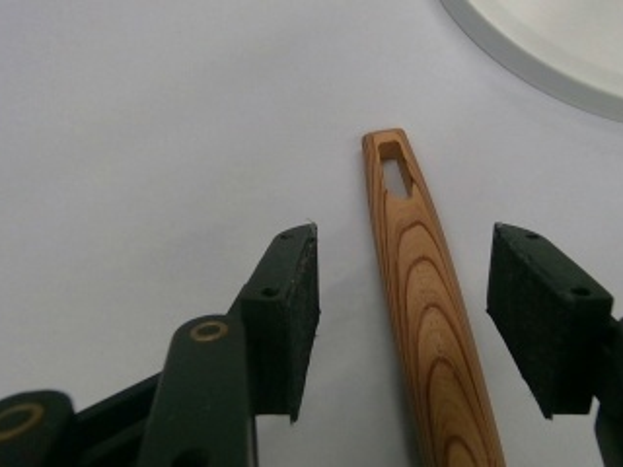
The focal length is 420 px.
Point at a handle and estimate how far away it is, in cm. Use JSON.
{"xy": [425, 292], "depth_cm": 12.9}
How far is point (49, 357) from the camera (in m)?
0.13
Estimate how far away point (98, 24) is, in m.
0.17
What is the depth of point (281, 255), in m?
0.09
